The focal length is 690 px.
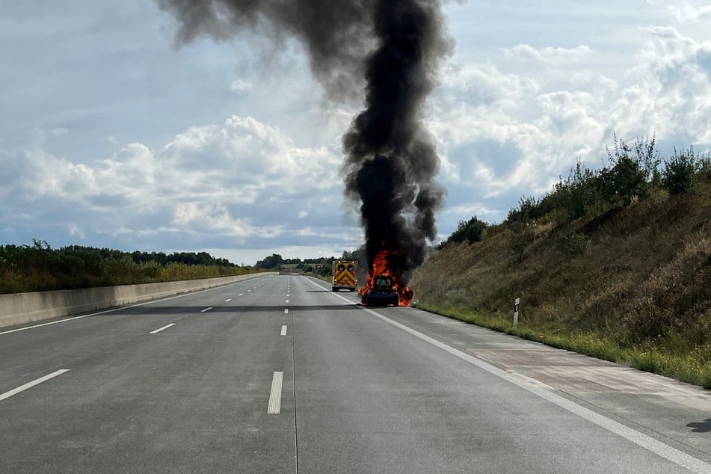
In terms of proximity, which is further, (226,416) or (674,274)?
(674,274)

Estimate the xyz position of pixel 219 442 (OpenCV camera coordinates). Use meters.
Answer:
(-1.23, 1.85, 6.18)

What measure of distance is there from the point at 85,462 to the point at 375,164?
1251 inches

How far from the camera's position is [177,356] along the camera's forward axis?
12367 mm

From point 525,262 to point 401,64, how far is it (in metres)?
11.9

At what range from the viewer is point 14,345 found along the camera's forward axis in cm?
1409

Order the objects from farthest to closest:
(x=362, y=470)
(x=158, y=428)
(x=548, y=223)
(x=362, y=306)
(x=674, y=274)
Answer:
1. (x=548, y=223)
2. (x=362, y=306)
3. (x=674, y=274)
4. (x=158, y=428)
5. (x=362, y=470)

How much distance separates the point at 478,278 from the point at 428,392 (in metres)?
29.2

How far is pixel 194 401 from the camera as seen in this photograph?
8.10 m

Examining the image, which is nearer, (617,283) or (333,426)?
(333,426)

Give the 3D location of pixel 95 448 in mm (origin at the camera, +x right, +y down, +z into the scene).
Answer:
(-2244, 1828, 5922)

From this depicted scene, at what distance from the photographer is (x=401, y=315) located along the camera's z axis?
82.6 feet

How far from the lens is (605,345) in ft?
47.3

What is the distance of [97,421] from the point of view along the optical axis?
6996mm

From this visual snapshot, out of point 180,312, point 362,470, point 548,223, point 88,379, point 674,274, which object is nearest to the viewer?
point 362,470

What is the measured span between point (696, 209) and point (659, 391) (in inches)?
646

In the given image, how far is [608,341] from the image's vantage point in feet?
50.3

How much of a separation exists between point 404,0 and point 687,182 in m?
16.6

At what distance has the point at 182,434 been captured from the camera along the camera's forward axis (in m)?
6.45

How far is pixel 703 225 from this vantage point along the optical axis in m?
20.9

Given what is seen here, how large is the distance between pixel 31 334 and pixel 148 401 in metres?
9.86

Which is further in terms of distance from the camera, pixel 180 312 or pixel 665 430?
pixel 180 312

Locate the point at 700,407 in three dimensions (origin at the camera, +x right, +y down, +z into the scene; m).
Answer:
(4.09, 2.01, 8.13)
